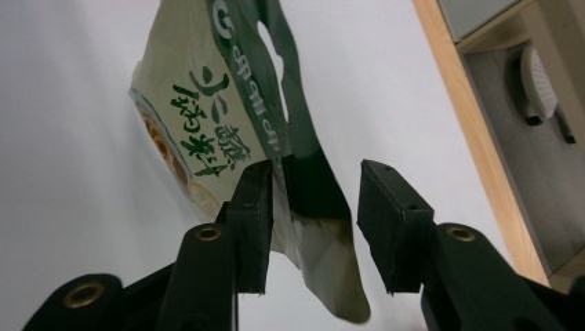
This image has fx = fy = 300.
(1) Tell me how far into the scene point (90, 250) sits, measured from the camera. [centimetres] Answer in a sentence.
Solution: The estimated depth of point (90, 250) from the camera is 20.2 cm.
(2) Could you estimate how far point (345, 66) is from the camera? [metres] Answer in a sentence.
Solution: Point (345, 66) appears at a camera distance of 0.334 m.
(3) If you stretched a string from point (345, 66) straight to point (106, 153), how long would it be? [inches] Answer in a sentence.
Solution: In the real scene, point (345, 66) and point (106, 153) are separated by 9.8 in, point to point.
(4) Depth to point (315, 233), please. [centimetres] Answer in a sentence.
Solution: Point (315, 233) has a depth from the camera of 10.4 cm.
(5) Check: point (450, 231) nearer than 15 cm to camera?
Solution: Yes.
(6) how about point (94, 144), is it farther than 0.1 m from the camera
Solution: Yes.
